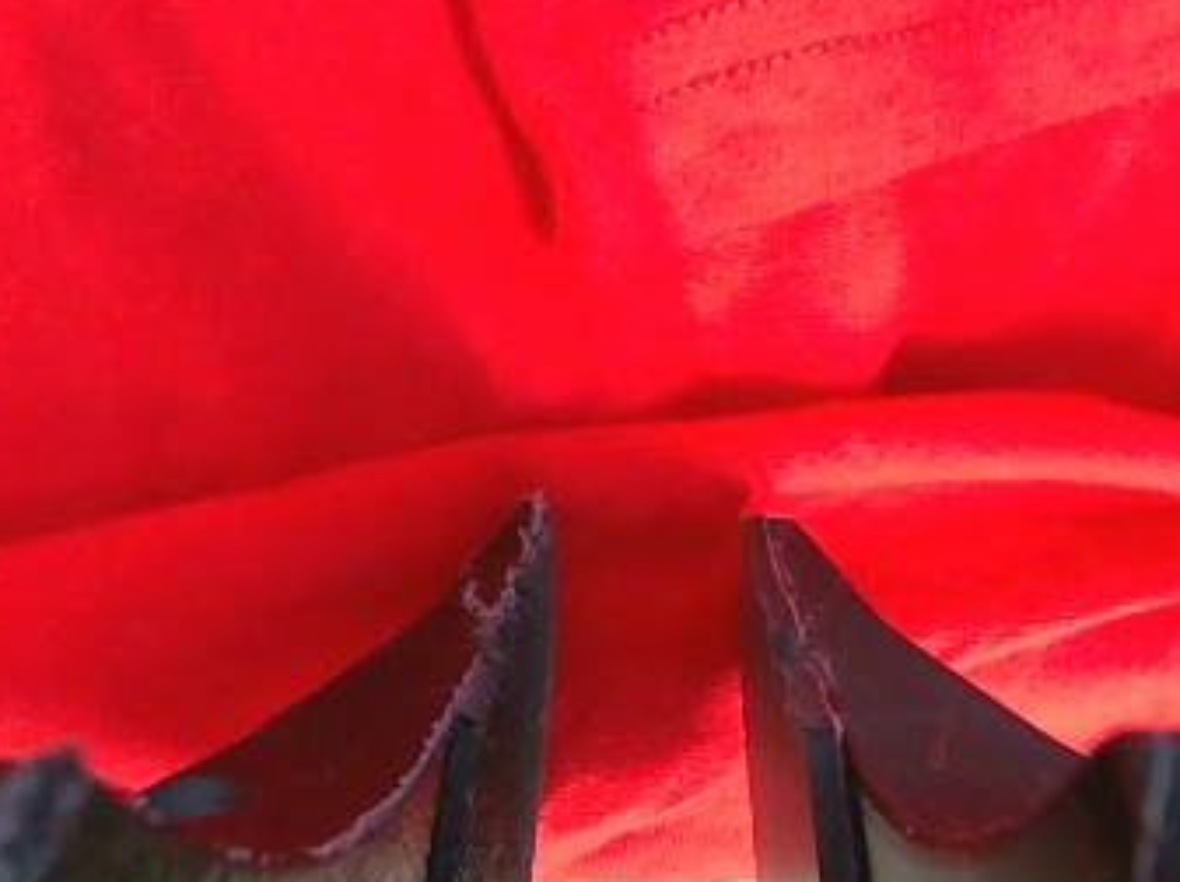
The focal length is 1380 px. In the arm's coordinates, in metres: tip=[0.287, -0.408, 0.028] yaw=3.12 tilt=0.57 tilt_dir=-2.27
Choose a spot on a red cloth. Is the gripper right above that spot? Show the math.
Red cloth: at (1069, 68)
Spot straight below the gripper: (655, 543)
Offset right in the picture ~ 0.046 m
Offset up in the picture ~ 0.048 m
Picture right, in the arm's axes = (cos(yaw), sin(yaw)) = (cos(3.12), sin(3.12)) = (-1.000, 0.022)
Picture up, in the arm's axes = (-sin(yaw), cos(yaw)) = (-0.022, -1.000)
Move = offset right * picture right + offset up * picture up = 0.046 * (-1.000, 0.022) + 0.048 * (-0.022, -1.000) = (-0.047, -0.047) m
Goal = tip + move = (0.287, -0.408) + (-0.047, -0.047) = (0.240, -0.455) m
Distance to move = sqrt((-0.047)**2 + (-0.047)**2) = 0.066 m
Lined up (within 0.02 m)? 0.066 >= 0.02, so no
